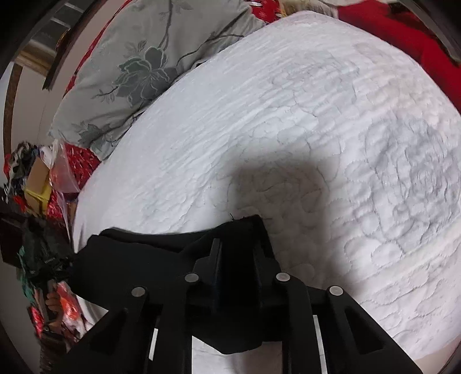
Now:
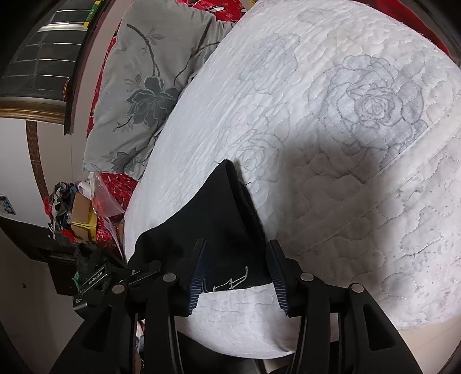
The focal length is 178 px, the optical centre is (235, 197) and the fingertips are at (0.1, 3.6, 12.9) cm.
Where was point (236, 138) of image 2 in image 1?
[257, 154]
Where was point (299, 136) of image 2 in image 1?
[349, 182]
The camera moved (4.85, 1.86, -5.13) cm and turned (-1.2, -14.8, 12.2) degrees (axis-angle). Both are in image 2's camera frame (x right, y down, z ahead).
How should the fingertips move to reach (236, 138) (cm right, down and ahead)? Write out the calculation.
In image 1: (257, 154)
Lens distortion: small
Without the rotation = (257, 154) rotated by (1.2, 14.8, -12.2) degrees = (295, 138)
Parallax in x = 295 - 236 = 59 px
Pixels from centre = 295 - 235 = 60 px
Depth = (focal length * move right - pixels from centre * move ahead) / parallax = (178 * 4.85 - 60 * (-5.13)) / 59 = (863.3 - (-307.8)) / 59 = 1171.1 / 59 = 19.8 cm
Right of the camera ~ 0.1 cm
Down from the camera ~ -6.8 cm
Offset = (right, down, depth) - fingertips = (0.1, -6.8, 19.8) - (0.1, 3.6, 12.9) = (0.0, -10.4, 6.9) cm
Between the fingers? no
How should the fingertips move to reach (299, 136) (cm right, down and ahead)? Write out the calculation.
In image 1: (349, 182)
Lens distortion: too large to triangulate
Estimated depth ~ 13.3 cm
Right of the camera ~ 5.2 cm
Down from the camera ~ -5.1 cm
Offset = (right, down, depth) - fingertips = (5.2, -5.1, 13.3) - (0.1, 3.6, 12.9) = (5.1, -8.7, 0.4) cm
Between the fingers? no
